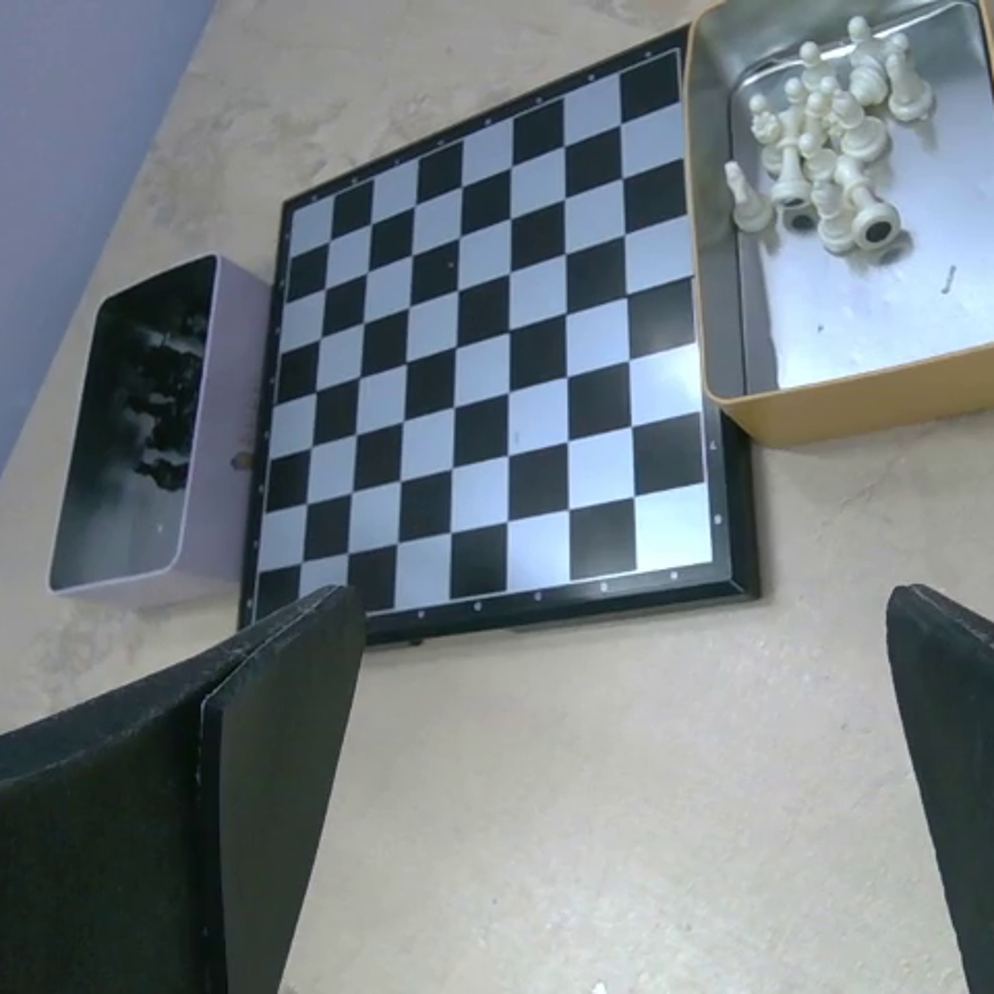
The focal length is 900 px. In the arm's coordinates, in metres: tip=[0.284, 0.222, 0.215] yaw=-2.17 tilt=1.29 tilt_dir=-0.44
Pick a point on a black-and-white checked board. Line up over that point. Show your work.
Black-and-white checked board: at (502, 466)
Spot straight below the gripper: (906, 727)
Offset right in the image ≈ -0.163 m
Offset up in the image ≈ 0.124 m
Image right, in the arm's axes = (cos(yaw), sin(yaw)) = (cos(-2.17), sin(-2.17)) = (-0.564, -0.826)
Image up, in the arm's axes = (-sin(yaw), cos(yaw)) = (0.826, -0.564)
Move = offset right × image right + offset up × image up = -0.163 × (-0.564, -0.826) + 0.124 × (0.826, -0.564) = (0.194, 0.065) m
Goal = tip + move = (0.284, 0.222) + (0.194, 0.065) = (0.478, 0.287) m
Length of the move = √(0.194² + 0.065²) = 0.205 m
Lined up to begin with (within 0.02 m)? 0.205 ≥ 0.02, so no
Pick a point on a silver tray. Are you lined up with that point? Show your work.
Silver tray: at (812, 315)
Spot straight below the gripper: (906, 727)
Offset right in the image ≈ -0.018 m
Offset up in the image ≈ 0.167 m
Image right, in the arm's axes = (cos(yaw), sin(yaw)) = (cos(-2.17), sin(-2.17)) = (-0.564, -0.826)
Image up, in the arm's axes = (-sin(yaw), cos(yaw)) = (0.826, -0.564)
Move = offset right × image right + offset up × image up = -0.018 × (-0.564, -0.826) + 0.167 × (0.826, -0.564) = (0.148, -0.079) m
Goal = tip + move = (0.284, 0.222) + (0.148, -0.079) = (0.432, 0.143) m
Length of the move = √(0.148² + (-0.079)²) = 0.168 m
Lined up (within 0.02 m)? 0.168 ≥ 0.02, so no
